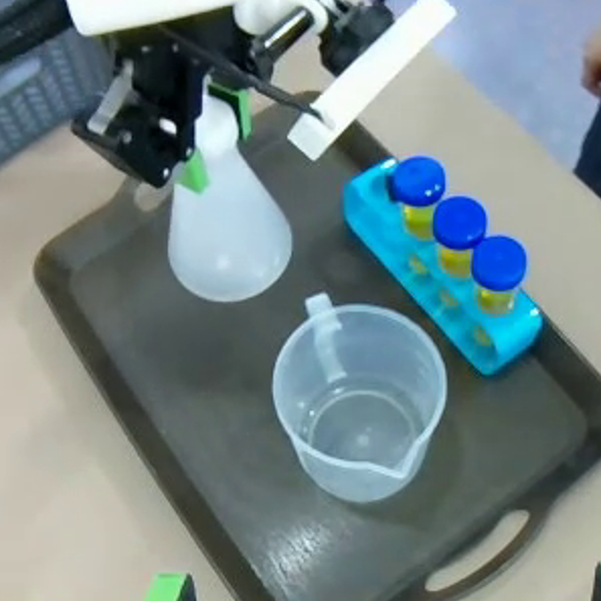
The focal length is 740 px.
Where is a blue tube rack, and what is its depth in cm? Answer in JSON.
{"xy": [490, 340], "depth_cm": 48.4}
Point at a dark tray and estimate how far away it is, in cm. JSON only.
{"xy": [328, 573], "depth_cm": 47.2}
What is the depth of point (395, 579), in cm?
47.2
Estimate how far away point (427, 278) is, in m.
0.509
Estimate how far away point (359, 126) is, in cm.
57.6
